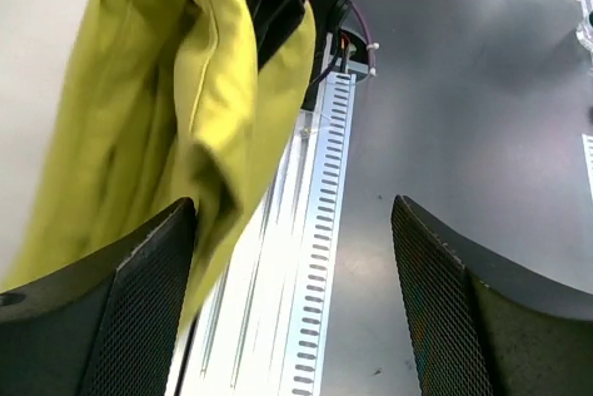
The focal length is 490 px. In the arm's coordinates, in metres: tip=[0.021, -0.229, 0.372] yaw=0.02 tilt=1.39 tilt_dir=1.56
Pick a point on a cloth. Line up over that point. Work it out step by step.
Cloth: at (214, 140)
Spot straight below the gripper: (220, 348)
Gap right in the picture ≈ -0.026 m
Gap up in the picture ≈ 0.006 m
Picture right, in the arm's axes = (cos(yaw), sin(yaw)) = (cos(0.02), sin(0.02)) = (1.000, 0.020)
Picture up, in the arm's axes = (-sin(yaw), cos(yaw)) = (-0.020, 1.000)
Move = gap right × picture right + gap up × picture up = -0.026 × (1.000, 0.020) + 0.006 × (-0.020, 1.000) = (-0.026, 0.005) m
New position = tip + move = (0.021, -0.229) + (-0.026, 0.005) = (-0.005, -0.224) m
Length of the move = √((-0.026)² + 0.005²) = 0.026 m
Lined up to begin with (within 0.02 m)? 0.026 ≥ 0.02, so no
